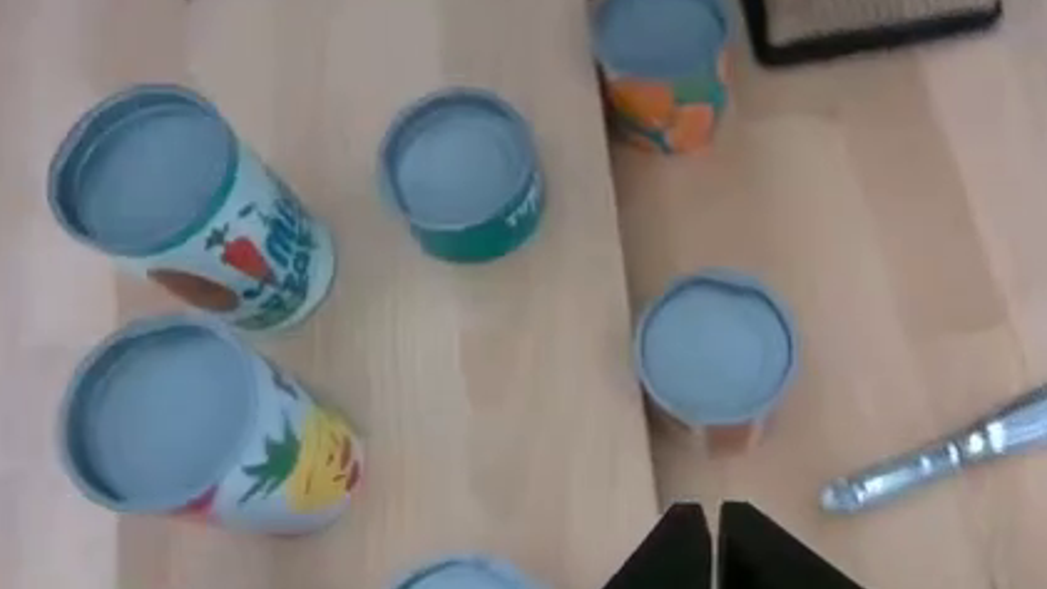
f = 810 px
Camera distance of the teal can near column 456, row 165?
32.8 cm

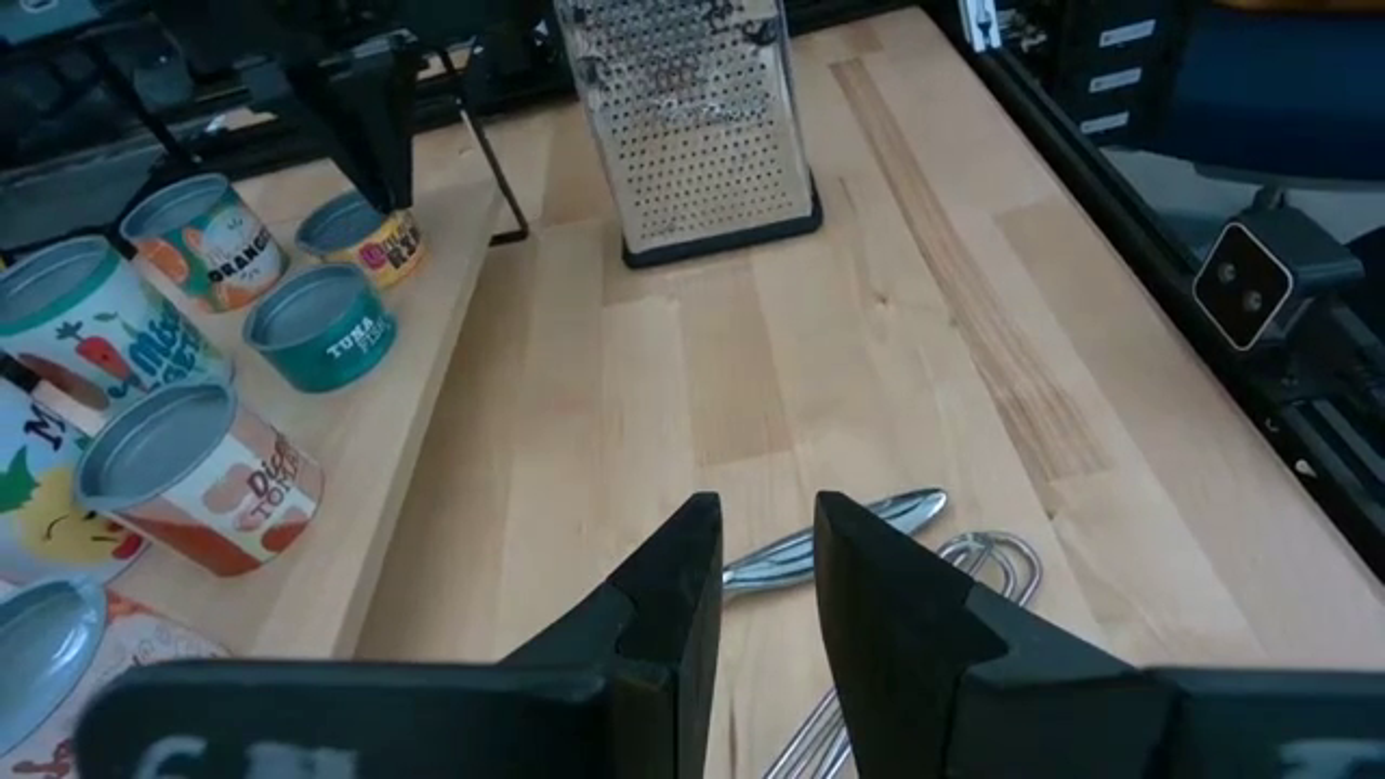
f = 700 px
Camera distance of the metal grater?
35.9 cm

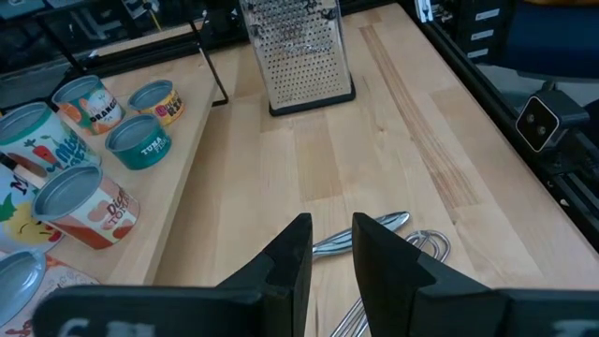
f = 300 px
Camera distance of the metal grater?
35.9 cm

